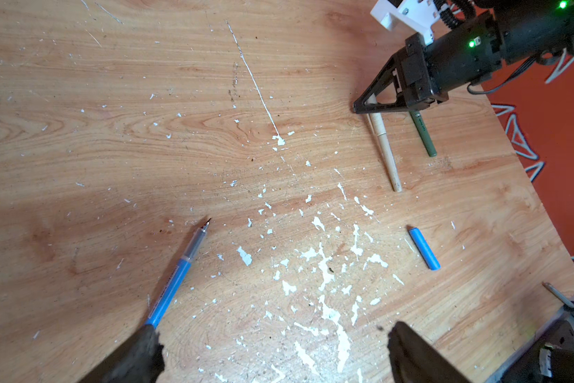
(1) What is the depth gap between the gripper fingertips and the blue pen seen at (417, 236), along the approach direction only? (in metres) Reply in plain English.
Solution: In the gripper's forward direction, the gap from the tips to the blue pen seen at (417, 236) measures 0.201 m.
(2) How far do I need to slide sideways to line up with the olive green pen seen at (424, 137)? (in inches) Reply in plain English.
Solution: The left/right displacement of the olive green pen seen at (424, 137) relative to the tool tip is 10.3 in to the right.
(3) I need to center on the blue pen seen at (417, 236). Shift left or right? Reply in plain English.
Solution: To center on the blue pen seen at (417, 236), the arm must translate right.
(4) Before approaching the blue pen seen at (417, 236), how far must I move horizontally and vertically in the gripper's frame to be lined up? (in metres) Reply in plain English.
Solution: Aligning the claw with the blue pen seen at (417, 236) in the end effector's frame takes 0.202 m to the right and 0.095 m down.
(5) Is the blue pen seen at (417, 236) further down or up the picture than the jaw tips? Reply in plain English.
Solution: In the picture, the blue pen seen at (417, 236) appears further up.
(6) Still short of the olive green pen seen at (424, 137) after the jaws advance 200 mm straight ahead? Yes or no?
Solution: Yes.
